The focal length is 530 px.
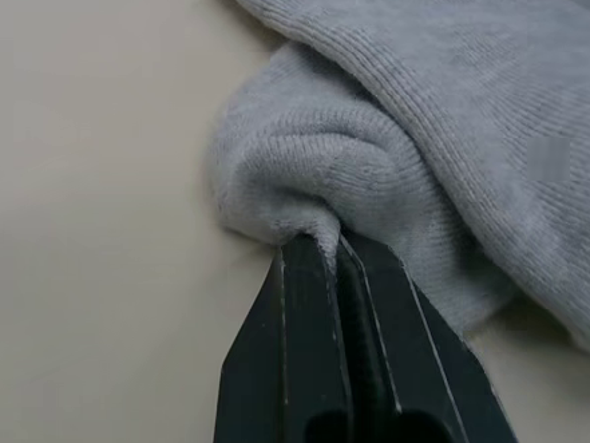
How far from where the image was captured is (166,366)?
0.299ft

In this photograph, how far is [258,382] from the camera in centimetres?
6.1

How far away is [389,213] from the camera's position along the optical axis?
8.7 centimetres

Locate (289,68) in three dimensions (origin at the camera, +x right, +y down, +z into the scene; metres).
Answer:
(-0.001, -0.032, 0.111)

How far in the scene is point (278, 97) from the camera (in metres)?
0.104

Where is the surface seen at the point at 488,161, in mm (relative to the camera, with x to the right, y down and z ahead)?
(32, -10, 88)

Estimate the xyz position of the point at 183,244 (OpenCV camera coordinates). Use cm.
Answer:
(-2.2, 0.4, 10.2)

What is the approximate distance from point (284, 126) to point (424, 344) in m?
0.044

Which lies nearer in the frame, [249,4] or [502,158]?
[502,158]

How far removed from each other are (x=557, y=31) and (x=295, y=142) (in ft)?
0.259

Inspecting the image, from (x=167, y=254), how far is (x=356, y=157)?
4.2 cm

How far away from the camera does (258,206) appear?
0.093 metres

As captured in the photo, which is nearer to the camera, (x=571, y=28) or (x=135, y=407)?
(x=135, y=407)

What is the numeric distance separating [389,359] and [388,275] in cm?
1.4

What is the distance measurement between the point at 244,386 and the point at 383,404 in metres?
0.016

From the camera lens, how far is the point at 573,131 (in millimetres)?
92

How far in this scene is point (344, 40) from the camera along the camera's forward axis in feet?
0.340

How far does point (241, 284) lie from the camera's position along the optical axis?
0.096 meters

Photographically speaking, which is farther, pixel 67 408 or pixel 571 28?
pixel 571 28

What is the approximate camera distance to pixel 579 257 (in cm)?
8.2
